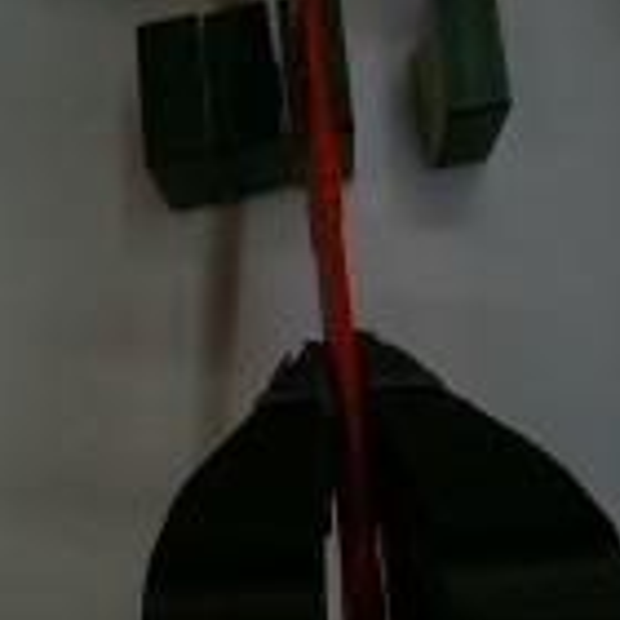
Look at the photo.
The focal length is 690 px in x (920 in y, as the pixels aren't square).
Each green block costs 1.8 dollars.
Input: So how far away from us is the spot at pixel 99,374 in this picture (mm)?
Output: 243 mm
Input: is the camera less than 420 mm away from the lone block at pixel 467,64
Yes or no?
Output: Yes
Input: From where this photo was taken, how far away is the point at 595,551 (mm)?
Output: 73 mm
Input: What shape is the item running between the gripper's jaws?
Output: It is long, thin and nearly straight.
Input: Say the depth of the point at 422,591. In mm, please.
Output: 83 mm
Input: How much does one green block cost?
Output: 1.8 dollars
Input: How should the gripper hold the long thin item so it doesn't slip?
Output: Grip it firmly but gently.
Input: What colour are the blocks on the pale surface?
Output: The blocks are dark green.
